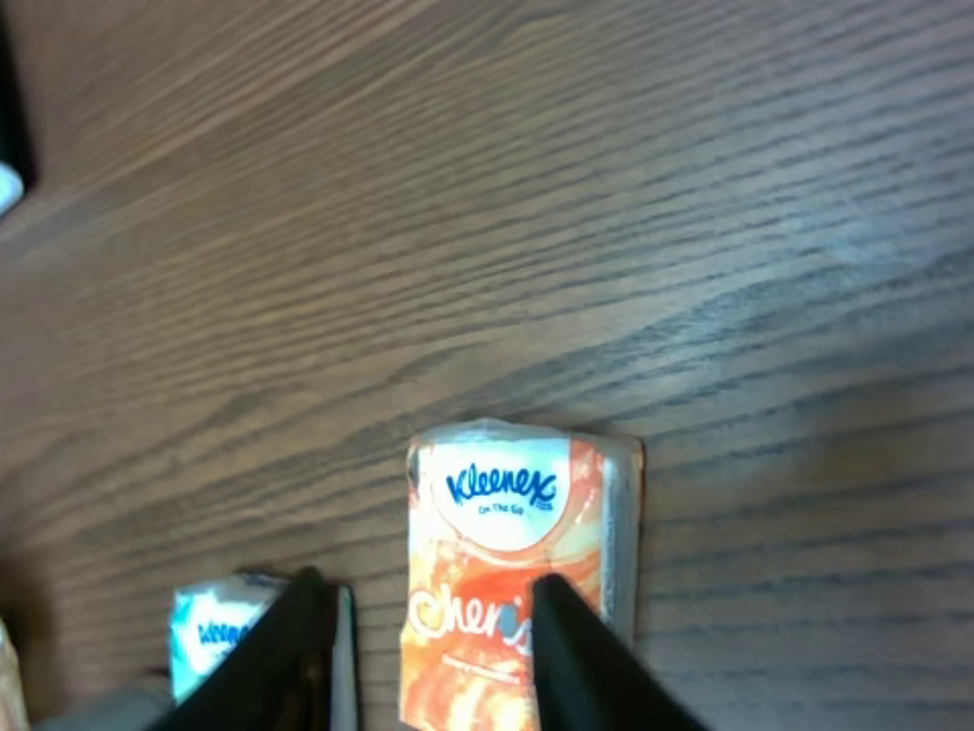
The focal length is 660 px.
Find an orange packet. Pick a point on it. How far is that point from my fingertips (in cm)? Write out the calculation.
Where the fingertips would meet: at (447, 604), depth ~ 9.5 cm
Orange packet: at (524, 490), depth ~ 13.6 cm
Forward = object depth - fingertip depth = 13.6 - 9.5 = 4.1 cm
Right of the fingertips ~ 1.6 cm
Down from the fingertips ~ -0.9 cm
Distance = sqrt(forward**2 + right**2 + down**2) = sqrt(4.1**2 + 1.6**2 + (-0.9)**2) = 4.5 cm
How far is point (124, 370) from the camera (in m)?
0.253
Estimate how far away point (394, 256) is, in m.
0.194
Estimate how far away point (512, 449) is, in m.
0.138
